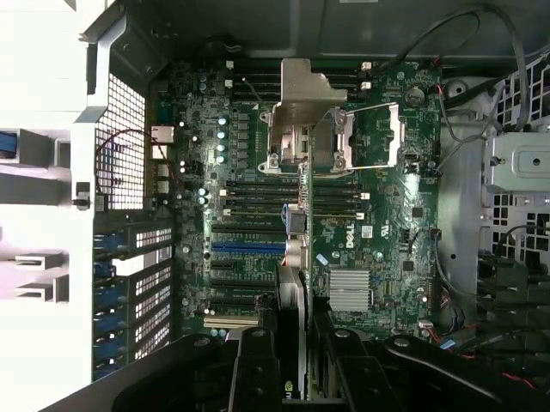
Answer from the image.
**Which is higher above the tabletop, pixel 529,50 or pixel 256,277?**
pixel 529,50

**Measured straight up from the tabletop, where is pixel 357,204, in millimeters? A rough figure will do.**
20

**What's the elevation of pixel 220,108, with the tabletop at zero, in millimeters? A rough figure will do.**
18

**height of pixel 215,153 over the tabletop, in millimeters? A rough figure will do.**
18

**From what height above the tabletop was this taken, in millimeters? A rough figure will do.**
387

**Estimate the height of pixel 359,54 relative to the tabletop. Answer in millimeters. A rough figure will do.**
26

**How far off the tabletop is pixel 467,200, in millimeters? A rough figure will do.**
0

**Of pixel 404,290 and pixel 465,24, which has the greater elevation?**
pixel 465,24

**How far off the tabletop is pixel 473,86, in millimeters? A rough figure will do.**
0

